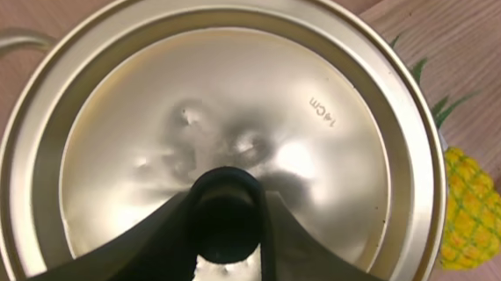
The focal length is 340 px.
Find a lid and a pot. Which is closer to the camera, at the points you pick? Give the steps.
Lid: pixel (329, 130), depth ≈ 14.3 cm
Pot: pixel (8, 43), depth ≈ 11.5 cm
Comparison: 11.5 < 14.3
Closer to the camera: pot
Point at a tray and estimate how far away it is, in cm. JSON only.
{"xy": [469, 41], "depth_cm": 25.3}
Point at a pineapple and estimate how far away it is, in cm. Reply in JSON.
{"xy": [471, 209], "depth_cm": 16.8}
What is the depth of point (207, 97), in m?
0.14
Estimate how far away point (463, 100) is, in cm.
24.4
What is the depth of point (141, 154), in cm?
13.6
